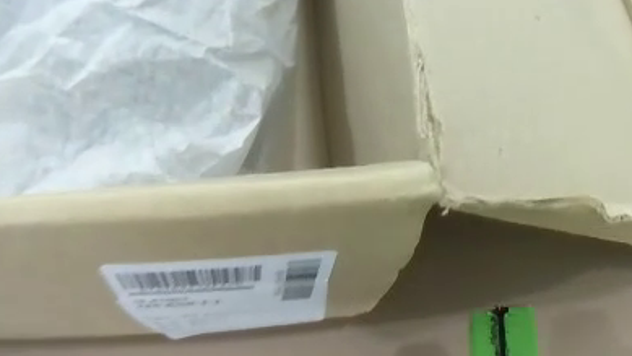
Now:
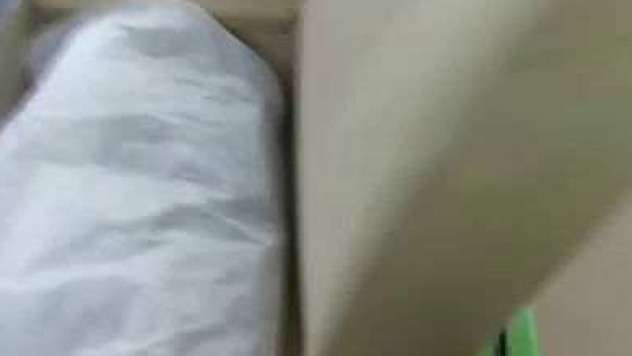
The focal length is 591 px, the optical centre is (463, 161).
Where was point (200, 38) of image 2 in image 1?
out of view
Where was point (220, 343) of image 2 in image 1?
out of view
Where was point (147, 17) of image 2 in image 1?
out of view
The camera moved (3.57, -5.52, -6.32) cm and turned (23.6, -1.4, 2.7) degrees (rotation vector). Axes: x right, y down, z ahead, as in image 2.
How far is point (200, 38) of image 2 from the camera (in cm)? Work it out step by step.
Same point in image 1: out of view, so can't triangulate
Depth ≈ 35.8 cm
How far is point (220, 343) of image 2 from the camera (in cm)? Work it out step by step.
Same point in image 1: out of view, so can't triangulate
Depth ≈ 22.7 cm
